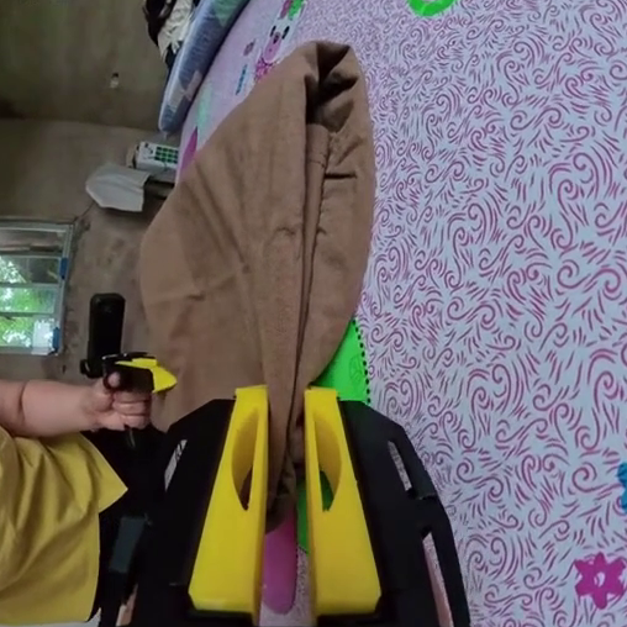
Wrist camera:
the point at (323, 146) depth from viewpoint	0.153 m.
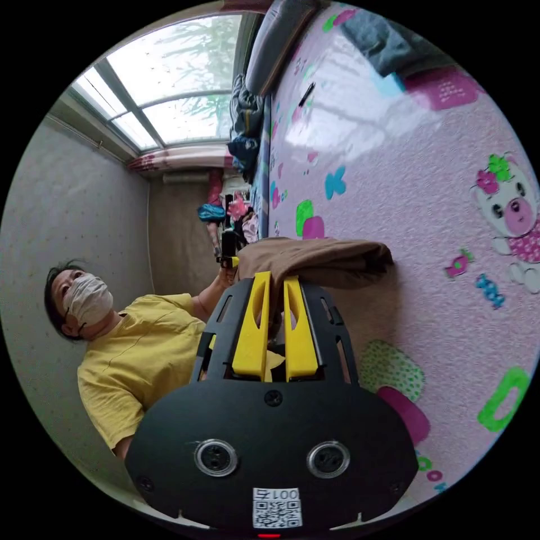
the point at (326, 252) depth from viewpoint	0.108 m.
